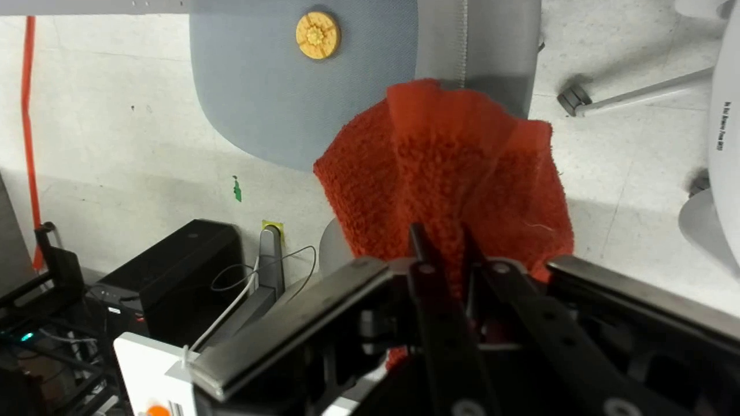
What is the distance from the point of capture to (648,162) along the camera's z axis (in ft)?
3.31

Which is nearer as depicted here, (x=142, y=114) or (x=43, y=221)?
(x=142, y=114)

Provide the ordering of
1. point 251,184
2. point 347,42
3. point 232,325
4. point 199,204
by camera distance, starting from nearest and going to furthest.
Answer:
point 347,42 → point 232,325 → point 251,184 → point 199,204

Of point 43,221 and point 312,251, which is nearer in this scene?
point 312,251

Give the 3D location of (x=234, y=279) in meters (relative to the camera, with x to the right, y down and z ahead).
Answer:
(-0.479, 0.256, 1.508)

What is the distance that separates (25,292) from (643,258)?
2.31 meters

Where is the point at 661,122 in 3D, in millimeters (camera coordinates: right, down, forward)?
(666, -194, 966)

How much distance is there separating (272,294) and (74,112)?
0.98 metres

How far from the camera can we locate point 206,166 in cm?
144.9

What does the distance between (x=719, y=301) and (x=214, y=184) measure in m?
1.51

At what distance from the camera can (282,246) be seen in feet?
4.85

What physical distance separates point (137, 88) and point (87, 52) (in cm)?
20.5

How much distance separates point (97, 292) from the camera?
1.16 meters

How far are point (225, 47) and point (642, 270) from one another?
3.706 feet

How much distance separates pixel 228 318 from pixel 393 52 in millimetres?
1068

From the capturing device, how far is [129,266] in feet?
4.09

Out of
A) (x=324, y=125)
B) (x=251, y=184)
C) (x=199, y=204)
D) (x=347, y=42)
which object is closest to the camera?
(x=347, y=42)

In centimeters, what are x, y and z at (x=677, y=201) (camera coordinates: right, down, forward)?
(74.2, -1.6, 102.0)

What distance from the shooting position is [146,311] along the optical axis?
3.724ft

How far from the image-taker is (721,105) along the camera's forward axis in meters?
0.47

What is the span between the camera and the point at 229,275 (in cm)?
148.0

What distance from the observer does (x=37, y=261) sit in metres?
1.98

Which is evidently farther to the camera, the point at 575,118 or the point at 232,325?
the point at 232,325
